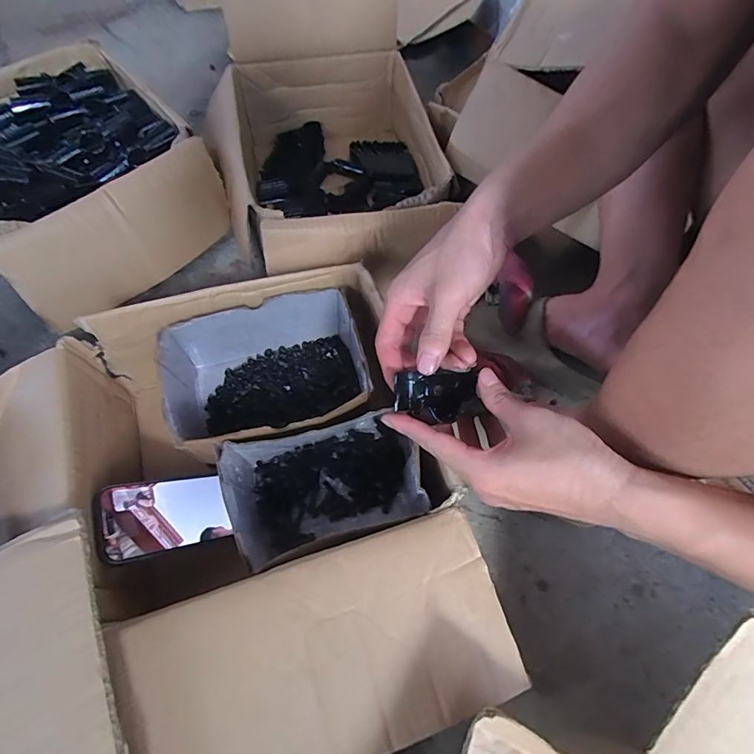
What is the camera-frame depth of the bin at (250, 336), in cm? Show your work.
Edge pixels: (161, 389), (358, 333)
True size across the line of sight ≈ 23.7 cm
Size in the image = sqrt((358 - 161)^2 + (389 - 333)^2) = 205 px
Focal length ≈ 420 px
Depth = focal length * true size / size in the image = 420 * 23.7 / 205 = 48.6 cm
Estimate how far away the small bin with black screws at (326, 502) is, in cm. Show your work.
Edge pixels: (225, 509), (420, 466)
True size across the line of sight ≈ 20.8 cm
Size in the image = sqrt((420 - 225)^2 + (509 - 466)^2) = 200 px
Depth = focal length * true size / size in the image = 420 * 20.8 / 200 = 43.7 cm
